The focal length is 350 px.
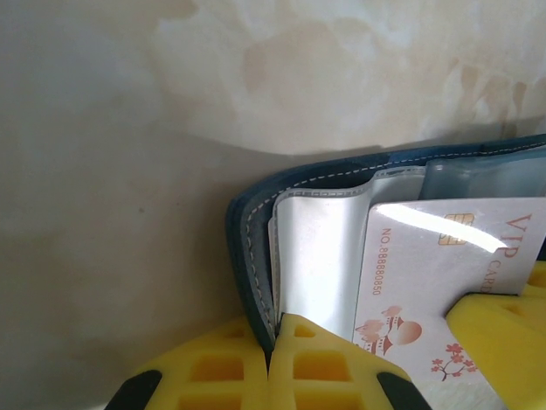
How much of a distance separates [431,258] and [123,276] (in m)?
0.090

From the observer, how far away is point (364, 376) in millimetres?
62

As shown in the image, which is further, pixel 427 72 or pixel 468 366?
pixel 468 366

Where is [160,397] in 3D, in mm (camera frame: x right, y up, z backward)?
(-19, -32, -55)

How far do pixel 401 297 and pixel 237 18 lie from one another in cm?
9.8

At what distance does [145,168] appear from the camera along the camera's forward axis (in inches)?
2.51

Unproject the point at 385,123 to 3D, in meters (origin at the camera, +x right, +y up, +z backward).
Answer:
(0.031, 0.022, -0.095)

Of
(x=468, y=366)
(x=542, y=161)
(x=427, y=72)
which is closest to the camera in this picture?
(x=427, y=72)

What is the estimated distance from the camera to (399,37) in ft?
0.282

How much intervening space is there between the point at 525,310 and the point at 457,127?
0.206ft

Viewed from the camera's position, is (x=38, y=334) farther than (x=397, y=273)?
No

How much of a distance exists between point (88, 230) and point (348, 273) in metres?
0.072

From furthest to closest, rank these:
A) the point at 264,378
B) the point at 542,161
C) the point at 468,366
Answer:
the point at 468,366, the point at 542,161, the point at 264,378

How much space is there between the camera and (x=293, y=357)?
0.070 m

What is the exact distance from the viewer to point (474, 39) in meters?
0.103

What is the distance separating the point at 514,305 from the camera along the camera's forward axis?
11.2 cm

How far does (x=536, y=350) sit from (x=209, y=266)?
9.8cm

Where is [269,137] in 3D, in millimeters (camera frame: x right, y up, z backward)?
(-1, 15, -76)

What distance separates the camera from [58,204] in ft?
0.190

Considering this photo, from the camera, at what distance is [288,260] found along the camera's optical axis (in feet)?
0.294

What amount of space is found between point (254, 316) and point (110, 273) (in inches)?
1.28

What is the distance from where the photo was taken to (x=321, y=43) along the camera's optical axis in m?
0.074

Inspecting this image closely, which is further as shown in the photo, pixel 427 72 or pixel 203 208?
pixel 427 72
